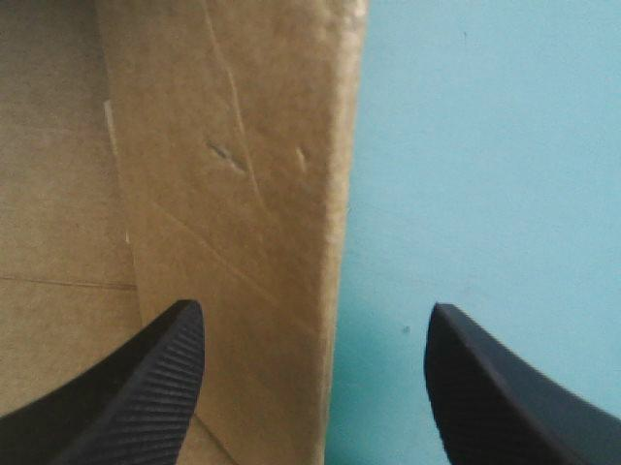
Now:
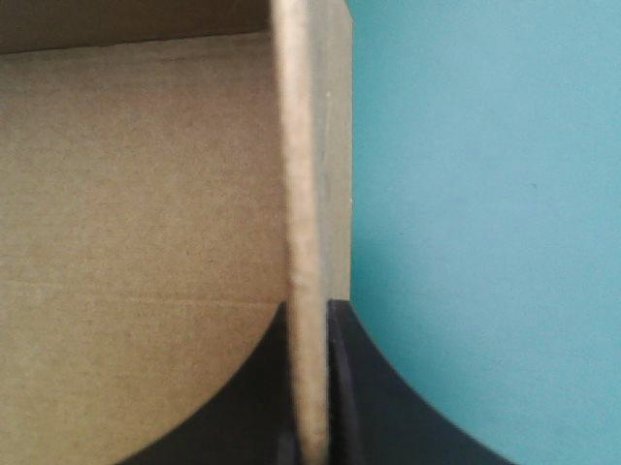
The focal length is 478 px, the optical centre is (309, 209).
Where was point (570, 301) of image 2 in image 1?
[477, 156]
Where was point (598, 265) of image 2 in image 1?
[510, 120]
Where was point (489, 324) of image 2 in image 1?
[390, 178]
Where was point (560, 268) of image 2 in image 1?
[471, 121]
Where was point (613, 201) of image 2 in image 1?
[533, 53]
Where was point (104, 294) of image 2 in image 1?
out of view
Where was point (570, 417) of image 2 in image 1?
[466, 276]
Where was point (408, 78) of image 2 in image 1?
out of view
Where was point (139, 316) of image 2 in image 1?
out of view
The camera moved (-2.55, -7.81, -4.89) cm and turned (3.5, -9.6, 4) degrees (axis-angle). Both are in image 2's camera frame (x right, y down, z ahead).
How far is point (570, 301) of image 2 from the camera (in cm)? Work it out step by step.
Same point in image 1: (477, 156)
Lens distortion: small
Without the rotation = (477, 156) rotated by (-3.5, 9.6, -4) degrees = (569, 167)
Parallax in y = 167 - 301 = -134 px
Pixels from centre = 167 - 209 = -42 px
Depth = (focal length * move down - pixels from centre * move ahead) / parallax = (478 * (-7.81) - (-42) * (-4.89)) / (-134) = (-3733.18 - 205.38) / (-134) = -3938.56 / (-134) = 29.4 cm
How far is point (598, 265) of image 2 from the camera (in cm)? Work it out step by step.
Same point in image 1: (510, 120)
Lens distortion: small
Without the rotation = (510, 120) rotated by (-3.5, 9.6, -4) degrees = (603, 126)
Parallax in y = 126 - 265 = -139 px
Pixels from centre = 126 - 209 = -83 px
Depth = (focal length * move down - pixels from centre * move ahead) / parallax = (478 * (-7.81) - (-83) * (-4.89)) / (-139) = (-3733.18 - 405.87) / (-139) = -4139.05 / (-139) = 29.8 cm
